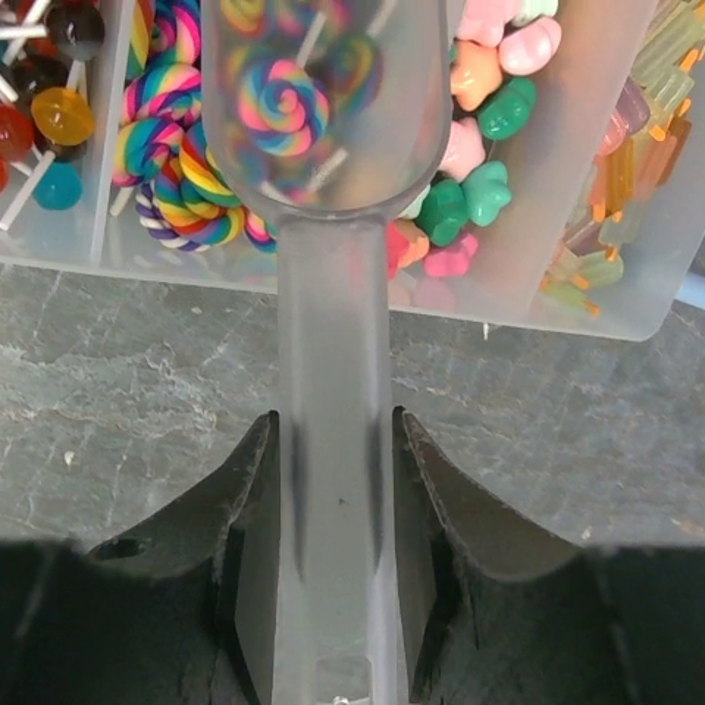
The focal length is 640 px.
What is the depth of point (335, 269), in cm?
11.9
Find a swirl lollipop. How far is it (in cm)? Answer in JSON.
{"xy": [284, 103], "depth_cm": 11.0}
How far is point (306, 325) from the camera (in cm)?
12.1
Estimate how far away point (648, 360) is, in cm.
36.3
